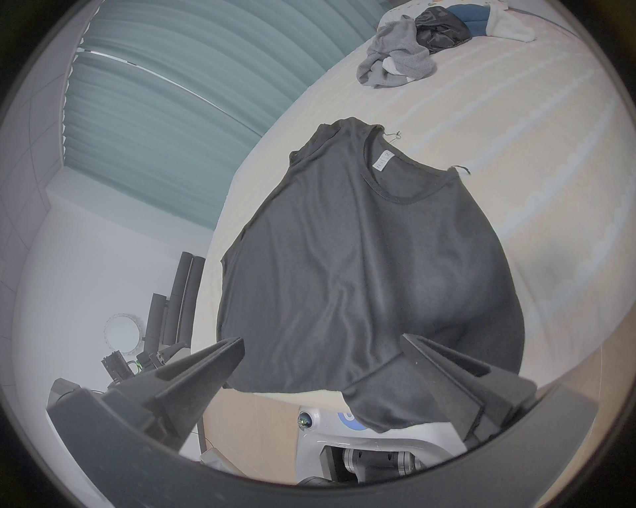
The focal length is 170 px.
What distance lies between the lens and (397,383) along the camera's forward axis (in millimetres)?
117

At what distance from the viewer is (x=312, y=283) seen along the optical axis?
9.29 inches

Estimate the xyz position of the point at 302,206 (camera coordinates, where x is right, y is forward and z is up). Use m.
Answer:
(-0.030, 0.324, 0.093)

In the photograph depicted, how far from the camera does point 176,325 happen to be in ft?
5.001

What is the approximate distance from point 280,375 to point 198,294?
0.798m

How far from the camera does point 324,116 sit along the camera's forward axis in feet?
1.374

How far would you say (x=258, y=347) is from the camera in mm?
274

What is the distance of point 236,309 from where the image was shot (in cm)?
38.4

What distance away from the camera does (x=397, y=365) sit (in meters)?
0.121

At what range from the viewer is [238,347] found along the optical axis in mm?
84

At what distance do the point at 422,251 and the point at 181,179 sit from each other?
7.634ft

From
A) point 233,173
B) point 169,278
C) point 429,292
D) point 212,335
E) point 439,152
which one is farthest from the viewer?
point 169,278

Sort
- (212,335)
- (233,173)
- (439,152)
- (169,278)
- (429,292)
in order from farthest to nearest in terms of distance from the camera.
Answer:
(169,278), (233,173), (212,335), (439,152), (429,292)

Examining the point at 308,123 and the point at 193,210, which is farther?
the point at 193,210

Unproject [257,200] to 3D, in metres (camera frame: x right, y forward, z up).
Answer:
(-0.198, 0.528, 0.175)

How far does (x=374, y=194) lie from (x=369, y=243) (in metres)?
0.071

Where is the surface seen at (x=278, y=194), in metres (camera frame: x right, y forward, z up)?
(-0.102, 0.419, 0.153)

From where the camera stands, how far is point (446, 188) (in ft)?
0.474

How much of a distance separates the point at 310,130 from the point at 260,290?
0.475 metres

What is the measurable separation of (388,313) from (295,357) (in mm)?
142

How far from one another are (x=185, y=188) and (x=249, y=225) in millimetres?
1938

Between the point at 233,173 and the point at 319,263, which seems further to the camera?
the point at 233,173

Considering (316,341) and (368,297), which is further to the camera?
(316,341)
